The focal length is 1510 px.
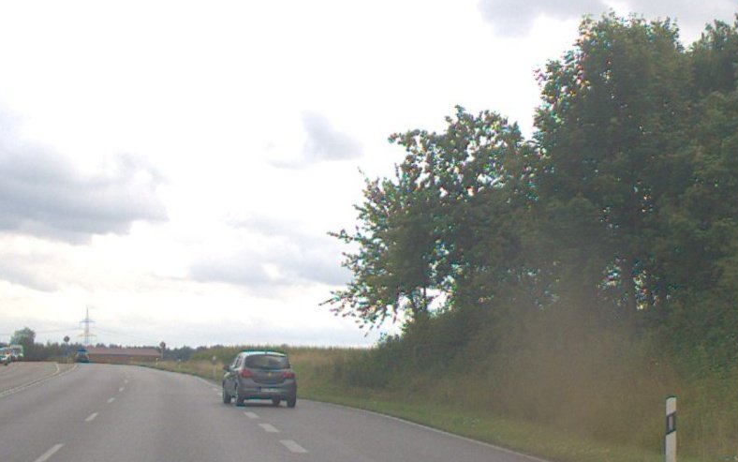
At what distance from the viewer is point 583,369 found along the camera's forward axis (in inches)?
1565

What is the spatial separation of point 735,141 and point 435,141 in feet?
57.3

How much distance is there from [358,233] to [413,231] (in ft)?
22.4

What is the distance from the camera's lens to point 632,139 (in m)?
41.8

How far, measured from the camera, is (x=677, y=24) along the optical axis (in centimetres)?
5018

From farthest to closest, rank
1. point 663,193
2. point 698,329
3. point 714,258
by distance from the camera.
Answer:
1. point 663,193
2. point 714,258
3. point 698,329

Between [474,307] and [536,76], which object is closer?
[536,76]

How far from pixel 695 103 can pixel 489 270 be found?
973cm

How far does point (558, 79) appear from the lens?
141ft

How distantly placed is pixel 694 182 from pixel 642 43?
13.9 feet

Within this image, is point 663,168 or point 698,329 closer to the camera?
point 698,329

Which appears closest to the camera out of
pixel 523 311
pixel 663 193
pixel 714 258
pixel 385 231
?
pixel 714 258

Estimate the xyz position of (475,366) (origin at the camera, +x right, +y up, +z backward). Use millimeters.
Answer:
(3515, -4288, -49795)

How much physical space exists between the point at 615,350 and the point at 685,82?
8093mm

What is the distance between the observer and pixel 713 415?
3028 cm

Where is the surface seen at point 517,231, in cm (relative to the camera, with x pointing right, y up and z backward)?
(478, 1, -4851)

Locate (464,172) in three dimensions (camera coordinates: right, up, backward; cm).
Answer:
(340, 194, -5378)

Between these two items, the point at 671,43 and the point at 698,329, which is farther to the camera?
the point at 671,43

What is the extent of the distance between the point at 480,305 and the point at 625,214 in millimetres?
12006

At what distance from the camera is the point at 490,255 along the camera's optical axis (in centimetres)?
5243

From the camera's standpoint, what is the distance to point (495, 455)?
23.9 meters

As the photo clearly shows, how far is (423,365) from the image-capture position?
54.2m

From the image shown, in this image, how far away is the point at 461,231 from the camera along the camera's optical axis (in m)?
53.1
